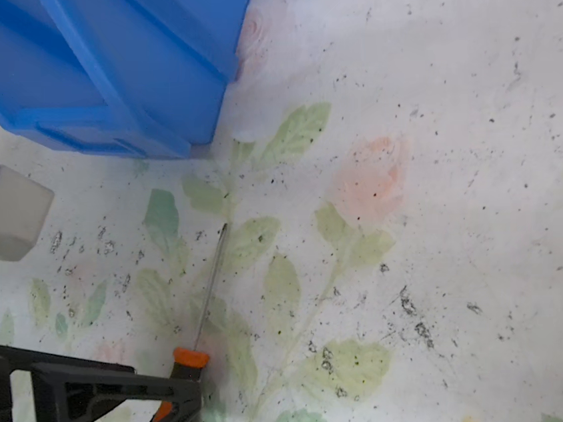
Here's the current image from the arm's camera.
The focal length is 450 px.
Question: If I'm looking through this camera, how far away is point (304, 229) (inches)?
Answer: 10.3

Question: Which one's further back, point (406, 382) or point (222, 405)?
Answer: point (222, 405)

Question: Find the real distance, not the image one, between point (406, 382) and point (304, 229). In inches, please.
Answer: 4.0

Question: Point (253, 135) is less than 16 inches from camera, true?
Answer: Yep

